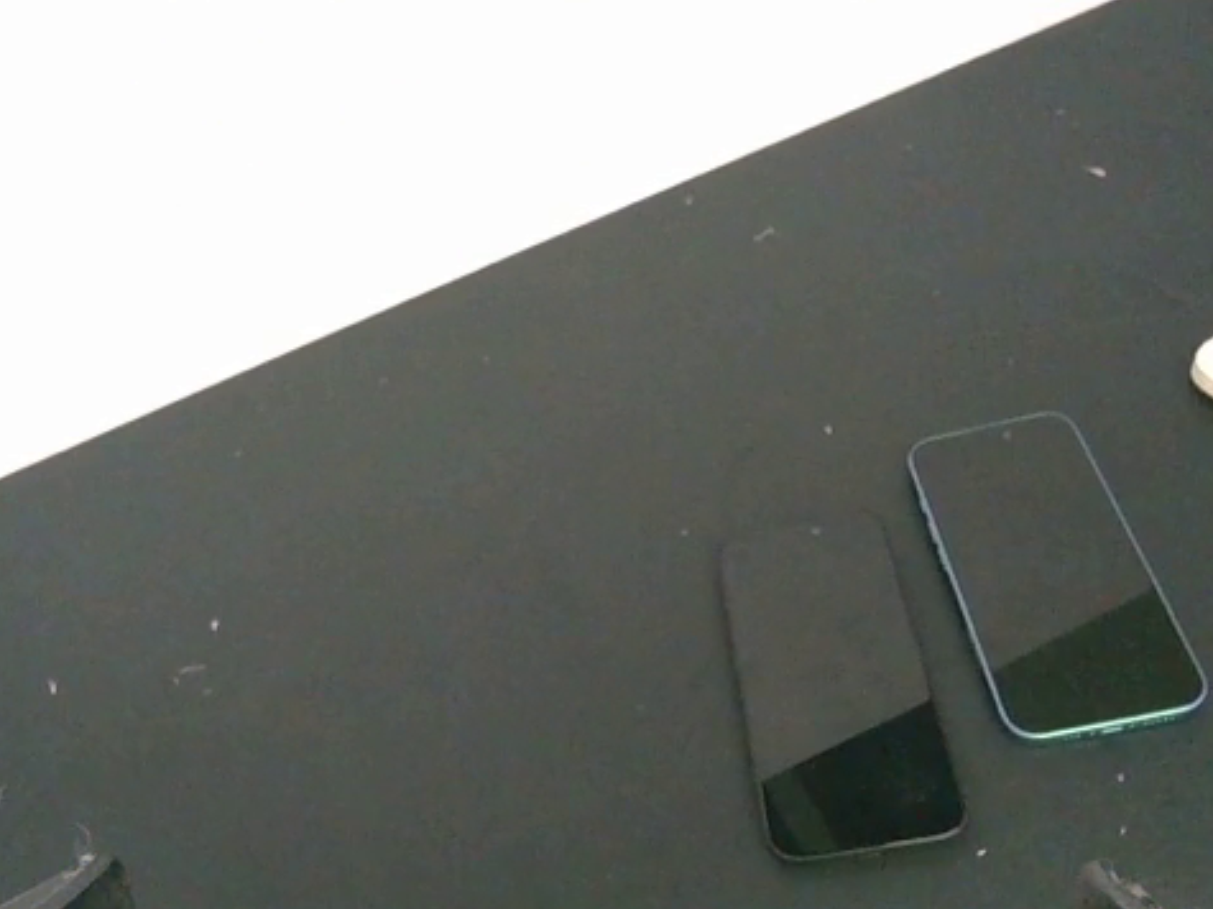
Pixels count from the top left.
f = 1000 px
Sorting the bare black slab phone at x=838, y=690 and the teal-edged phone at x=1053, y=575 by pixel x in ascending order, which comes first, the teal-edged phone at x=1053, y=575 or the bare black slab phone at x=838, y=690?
the bare black slab phone

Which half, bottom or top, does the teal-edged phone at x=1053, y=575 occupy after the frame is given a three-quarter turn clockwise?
top

